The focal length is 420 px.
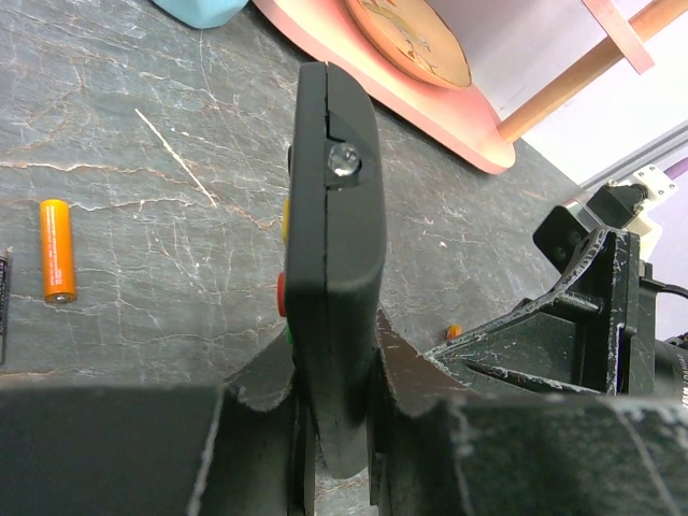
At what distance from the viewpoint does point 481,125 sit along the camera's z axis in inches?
20.21

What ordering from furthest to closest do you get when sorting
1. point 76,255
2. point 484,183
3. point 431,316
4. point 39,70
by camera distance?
1. point 484,183
2. point 431,316
3. point 39,70
4. point 76,255

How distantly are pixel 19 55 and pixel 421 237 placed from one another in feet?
0.922

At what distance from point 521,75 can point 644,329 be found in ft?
1.969

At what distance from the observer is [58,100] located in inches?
8.04

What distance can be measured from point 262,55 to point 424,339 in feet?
0.836

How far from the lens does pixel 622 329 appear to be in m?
0.161

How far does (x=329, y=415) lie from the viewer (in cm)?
9.5

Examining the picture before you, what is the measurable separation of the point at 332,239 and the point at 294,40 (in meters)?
0.340

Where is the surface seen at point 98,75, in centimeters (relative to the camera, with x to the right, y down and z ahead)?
(-13.7, -9.9, 22.6)

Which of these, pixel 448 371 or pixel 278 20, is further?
pixel 278 20

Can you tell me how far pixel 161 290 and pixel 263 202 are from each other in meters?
0.090

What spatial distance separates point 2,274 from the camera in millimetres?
150

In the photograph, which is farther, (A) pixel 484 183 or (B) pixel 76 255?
(A) pixel 484 183

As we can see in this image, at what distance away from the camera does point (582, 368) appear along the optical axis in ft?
0.542

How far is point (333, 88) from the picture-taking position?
0.260 ft

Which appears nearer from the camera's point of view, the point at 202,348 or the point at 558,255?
the point at 202,348

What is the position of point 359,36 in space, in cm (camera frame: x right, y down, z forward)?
(0.9, -21.4, 40.1)

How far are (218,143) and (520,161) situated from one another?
20.72 inches

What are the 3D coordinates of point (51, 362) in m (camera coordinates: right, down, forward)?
(-0.110, 0.038, 0.152)

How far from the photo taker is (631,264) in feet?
0.576

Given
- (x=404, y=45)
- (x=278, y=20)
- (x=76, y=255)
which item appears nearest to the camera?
(x=76, y=255)

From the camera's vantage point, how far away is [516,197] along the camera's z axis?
1.821ft
